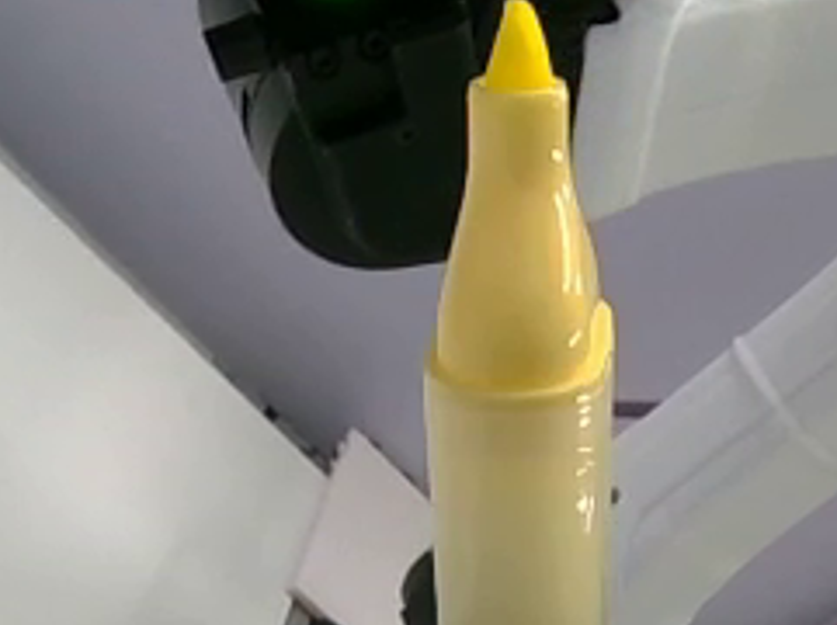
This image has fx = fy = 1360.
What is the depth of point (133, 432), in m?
0.609
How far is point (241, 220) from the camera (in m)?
0.741
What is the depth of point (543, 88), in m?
0.098
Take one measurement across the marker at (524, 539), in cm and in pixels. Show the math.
True size ≈ 1.4 cm
Edges: (436, 538), (606, 541)
Size in the image = sqrt((606 - 436)^2 + (541 - 538)^2) = 170 px
